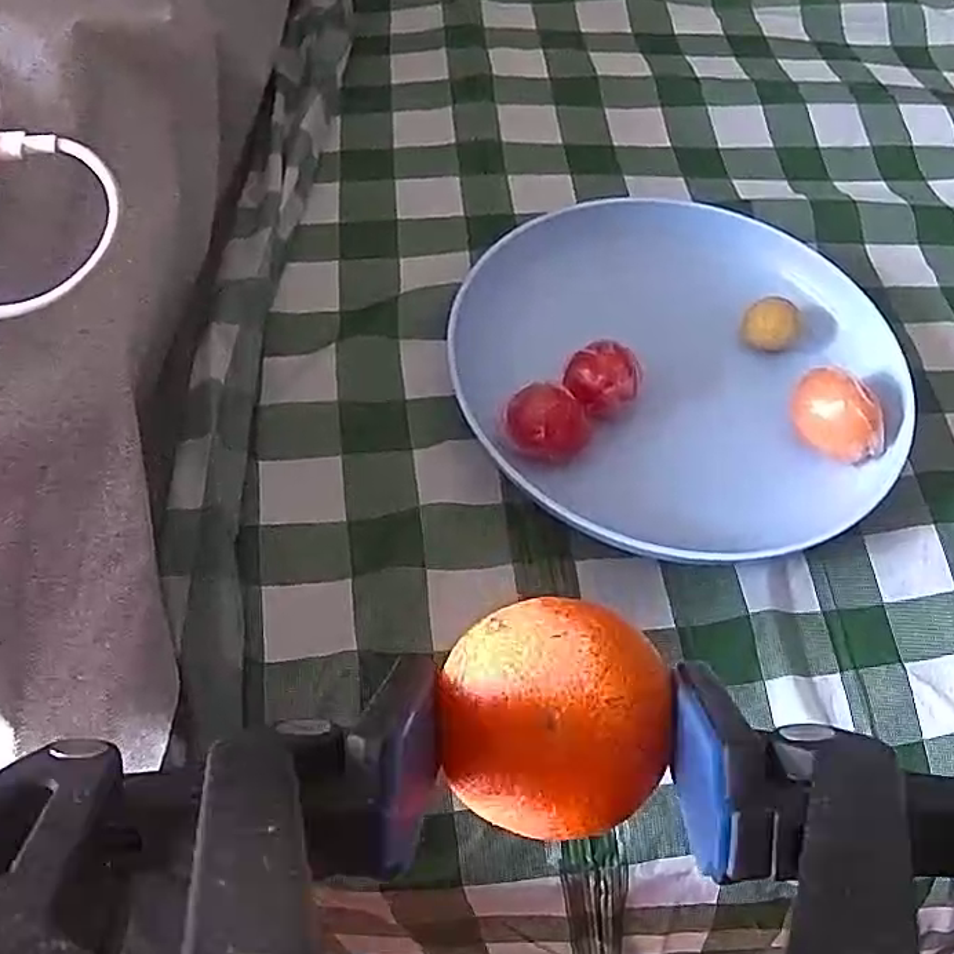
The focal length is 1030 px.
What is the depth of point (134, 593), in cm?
26.9
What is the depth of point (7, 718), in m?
0.237
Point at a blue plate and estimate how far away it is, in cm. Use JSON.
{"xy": [707, 470], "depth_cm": 40.4}
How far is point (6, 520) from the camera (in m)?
0.240
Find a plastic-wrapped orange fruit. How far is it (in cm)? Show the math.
Pixel: (837, 415)
Edge pixels: (801, 379), (877, 455)
Apparent size = √((877 - 801)² + (455 - 379)²) = 107 px
Actual size ≈ 4.4 cm
Distance from the camera = focal length · actual size / apparent size = 1030 · 4.4 / 107 = 42.4 cm
